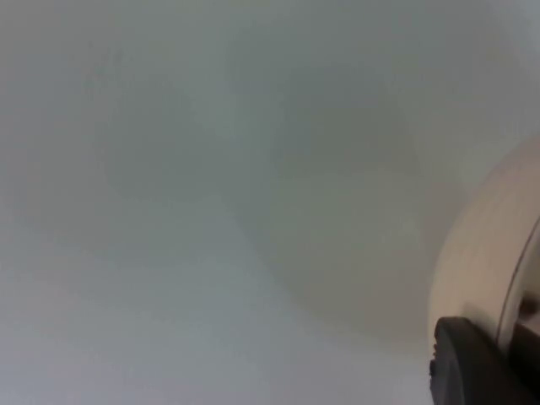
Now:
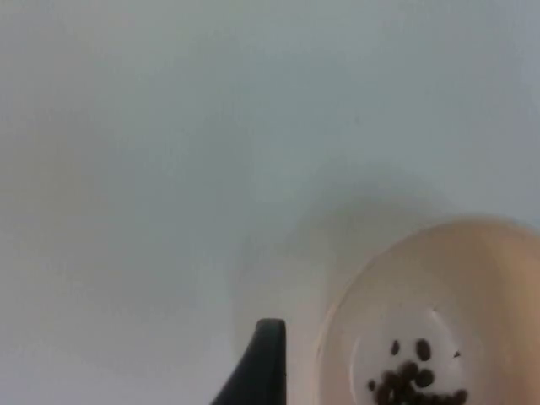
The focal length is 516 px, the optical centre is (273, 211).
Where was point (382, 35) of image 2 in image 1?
out of view
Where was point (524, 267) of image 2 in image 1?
out of view
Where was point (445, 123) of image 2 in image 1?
out of view
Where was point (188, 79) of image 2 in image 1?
out of view
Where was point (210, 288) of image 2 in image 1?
out of view
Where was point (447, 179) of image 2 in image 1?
out of view
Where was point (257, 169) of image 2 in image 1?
out of view
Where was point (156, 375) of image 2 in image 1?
out of view
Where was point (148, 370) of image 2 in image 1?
out of view
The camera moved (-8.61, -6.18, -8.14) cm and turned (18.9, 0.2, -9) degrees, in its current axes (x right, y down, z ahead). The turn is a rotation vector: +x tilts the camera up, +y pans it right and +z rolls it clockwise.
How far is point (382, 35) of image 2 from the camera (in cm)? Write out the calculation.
Match in image 1: out of view, so can't triangulate
Depth by eye ≈ 29.7 cm
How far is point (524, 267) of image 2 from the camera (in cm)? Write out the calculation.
Match in image 1: out of view, so can't triangulate
Depth by eye ≈ 24.6 cm
